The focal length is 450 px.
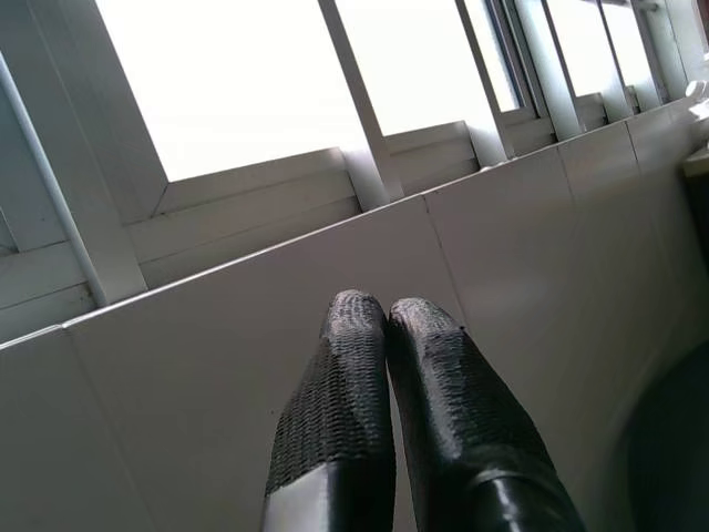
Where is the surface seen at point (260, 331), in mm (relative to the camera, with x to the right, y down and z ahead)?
(-42, 29, 197)

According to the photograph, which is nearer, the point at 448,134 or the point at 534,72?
the point at 448,134

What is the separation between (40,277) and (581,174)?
0.432 metres

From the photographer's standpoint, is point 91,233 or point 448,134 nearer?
point 91,233

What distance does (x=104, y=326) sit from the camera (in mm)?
159

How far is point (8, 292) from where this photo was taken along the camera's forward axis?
209 millimetres

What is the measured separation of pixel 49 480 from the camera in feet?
0.471

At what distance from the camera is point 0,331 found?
0.206m

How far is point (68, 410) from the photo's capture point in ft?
0.489

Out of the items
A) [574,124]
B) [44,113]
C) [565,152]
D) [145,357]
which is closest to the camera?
[145,357]

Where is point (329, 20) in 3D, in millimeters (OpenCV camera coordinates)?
(-20, -175, 320)

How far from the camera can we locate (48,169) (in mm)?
206

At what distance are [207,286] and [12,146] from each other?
0.124 m

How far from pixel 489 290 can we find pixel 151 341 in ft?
0.717

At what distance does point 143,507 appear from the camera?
15.9cm

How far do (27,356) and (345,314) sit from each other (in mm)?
123

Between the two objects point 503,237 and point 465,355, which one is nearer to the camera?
point 465,355

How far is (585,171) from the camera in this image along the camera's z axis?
43.3cm

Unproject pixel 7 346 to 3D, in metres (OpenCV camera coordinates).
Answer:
(-0.111, 0.025, 0.142)

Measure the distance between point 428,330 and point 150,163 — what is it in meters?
0.234

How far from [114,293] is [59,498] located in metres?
0.092

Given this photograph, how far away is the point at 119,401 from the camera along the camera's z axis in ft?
0.521

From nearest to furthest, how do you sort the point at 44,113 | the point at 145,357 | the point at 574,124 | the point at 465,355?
1. the point at 465,355
2. the point at 145,357
3. the point at 44,113
4. the point at 574,124
